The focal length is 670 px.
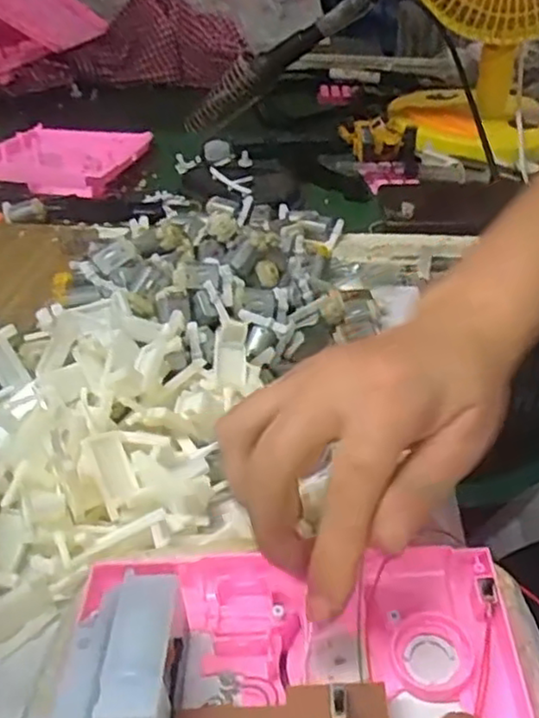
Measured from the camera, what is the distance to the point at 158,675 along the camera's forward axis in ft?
0.698

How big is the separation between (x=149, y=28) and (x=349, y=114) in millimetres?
297

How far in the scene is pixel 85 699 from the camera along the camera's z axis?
8.72 inches

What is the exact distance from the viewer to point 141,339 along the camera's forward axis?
37.6 centimetres

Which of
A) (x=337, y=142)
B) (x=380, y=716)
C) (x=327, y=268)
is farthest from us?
(x=337, y=142)

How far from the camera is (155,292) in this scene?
408mm

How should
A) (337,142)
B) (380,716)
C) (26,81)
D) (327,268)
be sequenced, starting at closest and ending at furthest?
(380,716) < (327,268) < (337,142) < (26,81)

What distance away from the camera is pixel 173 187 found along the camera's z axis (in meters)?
0.657

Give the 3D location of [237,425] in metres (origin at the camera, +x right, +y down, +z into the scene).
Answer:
(-0.012, 0.025, 0.255)

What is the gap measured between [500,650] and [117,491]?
182 mm

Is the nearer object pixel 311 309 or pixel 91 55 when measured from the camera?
pixel 311 309

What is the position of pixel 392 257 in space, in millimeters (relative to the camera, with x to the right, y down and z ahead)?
(97, -80, 521)

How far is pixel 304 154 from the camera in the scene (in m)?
0.709

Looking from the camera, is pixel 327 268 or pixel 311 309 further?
pixel 327 268

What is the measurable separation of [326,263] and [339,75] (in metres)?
0.508

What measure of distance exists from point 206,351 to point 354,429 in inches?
6.96

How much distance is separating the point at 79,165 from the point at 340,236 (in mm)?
292

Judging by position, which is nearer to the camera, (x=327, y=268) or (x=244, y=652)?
(x=244, y=652)

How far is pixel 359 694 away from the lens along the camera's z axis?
228 millimetres

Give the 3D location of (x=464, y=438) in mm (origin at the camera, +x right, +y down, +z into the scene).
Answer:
(72, 29, 241)

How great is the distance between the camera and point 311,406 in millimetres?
246

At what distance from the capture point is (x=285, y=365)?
0.410 meters

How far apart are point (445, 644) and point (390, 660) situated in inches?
0.88
